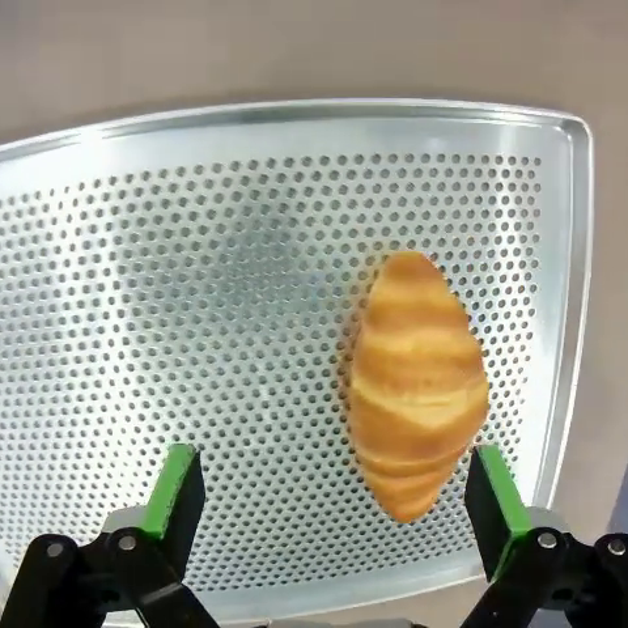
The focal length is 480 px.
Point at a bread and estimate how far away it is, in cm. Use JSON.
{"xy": [415, 380], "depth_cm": 20.3}
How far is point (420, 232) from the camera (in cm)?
23.0
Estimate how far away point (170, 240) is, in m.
0.21
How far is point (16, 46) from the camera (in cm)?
16.8
